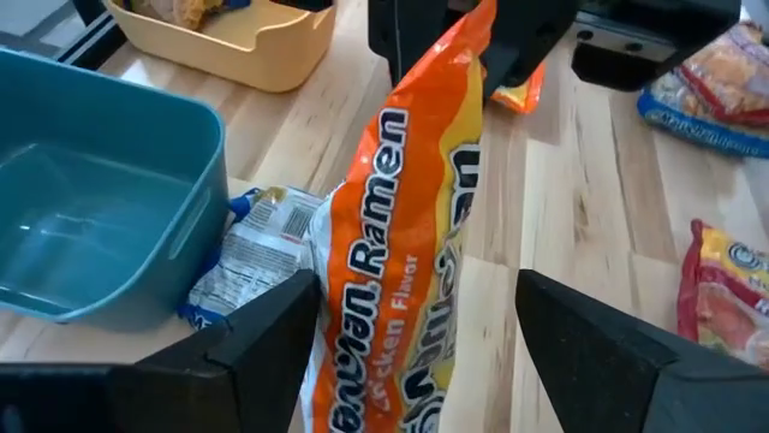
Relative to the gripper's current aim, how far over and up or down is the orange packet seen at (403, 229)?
Left: 6 mm and up: 23 mm.

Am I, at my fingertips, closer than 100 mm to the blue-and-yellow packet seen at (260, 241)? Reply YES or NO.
NO.

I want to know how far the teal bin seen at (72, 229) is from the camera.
271 mm.

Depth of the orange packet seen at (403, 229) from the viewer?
88 mm.

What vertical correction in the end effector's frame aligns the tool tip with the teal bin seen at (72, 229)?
Down: 43 mm.

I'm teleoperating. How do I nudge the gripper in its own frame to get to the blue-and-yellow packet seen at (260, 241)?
Left: 92 mm, down: 43 mm and forward: 134 mm.

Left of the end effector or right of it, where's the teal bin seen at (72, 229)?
Left.

